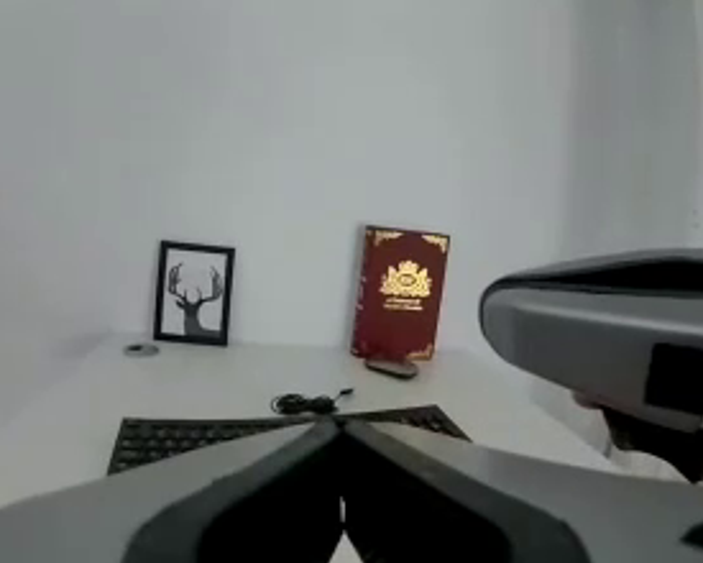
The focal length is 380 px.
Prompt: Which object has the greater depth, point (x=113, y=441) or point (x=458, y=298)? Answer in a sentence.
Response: Seen from the camera, of point (x=113, y=441) and point (x=458, y=298) the further one is point (x=458, y=298).

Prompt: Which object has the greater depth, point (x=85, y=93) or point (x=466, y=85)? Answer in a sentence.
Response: Seen from the camera, of point (x=85, y=93) and point (x=466, y=85) the further one is point (x=466, y=85).

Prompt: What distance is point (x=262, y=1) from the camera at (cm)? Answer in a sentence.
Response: The camera sees point (x=262, y=1) at a depth of 66.6 cm.

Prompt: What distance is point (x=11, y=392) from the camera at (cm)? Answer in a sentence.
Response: The depth at point (x=11, y=392) is 72.4 cm.

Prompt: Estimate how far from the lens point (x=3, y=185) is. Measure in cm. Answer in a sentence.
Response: From the viewpoint of this photo, point (x=3, y=185) is 63.5 cm away.

